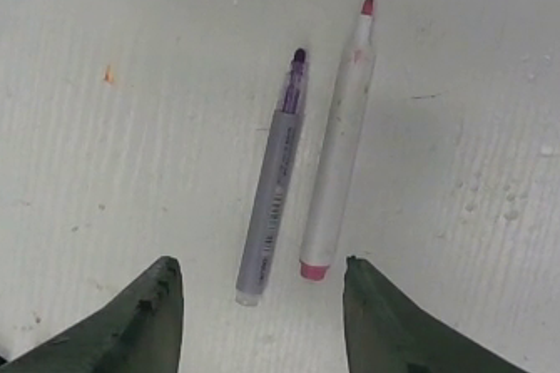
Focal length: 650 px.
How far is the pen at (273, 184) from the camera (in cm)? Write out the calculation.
Real span ≈ 10.8 cm
Endpoints: (247, 305), (302, 50)
Span in the image = √((302 - 247)² + (305 - 50)²) = 261 px
Distance = focal length · real span / span in the image = 650 · 10.8 / 261 = 26.9 cm
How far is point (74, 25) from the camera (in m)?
0.28
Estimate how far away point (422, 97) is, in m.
0.25
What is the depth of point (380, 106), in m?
0.26
